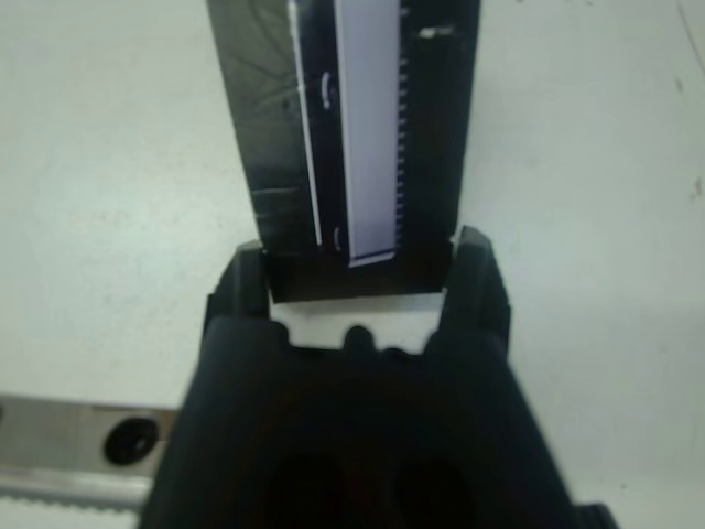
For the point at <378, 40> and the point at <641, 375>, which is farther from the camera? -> The point at <641, 375>
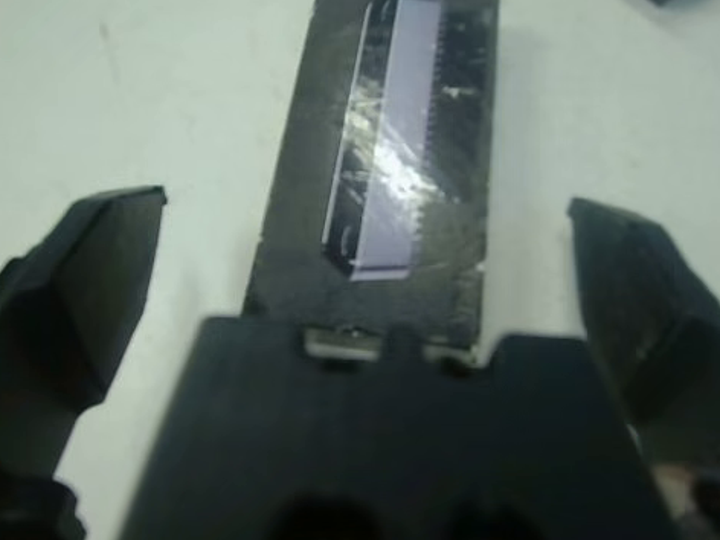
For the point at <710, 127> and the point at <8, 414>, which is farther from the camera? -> The point at <710, 127>
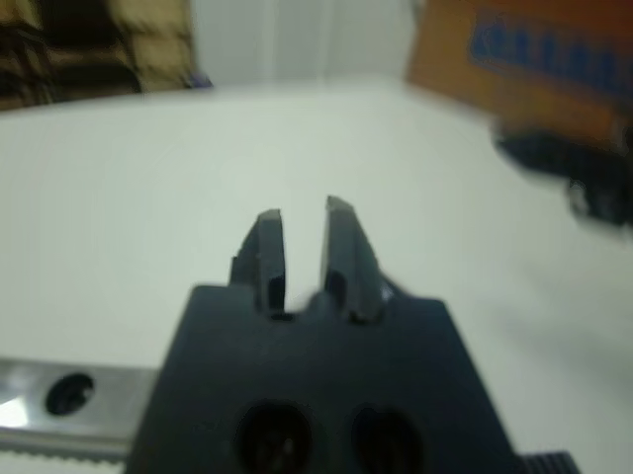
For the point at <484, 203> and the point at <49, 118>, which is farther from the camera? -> The point at <49, 118>
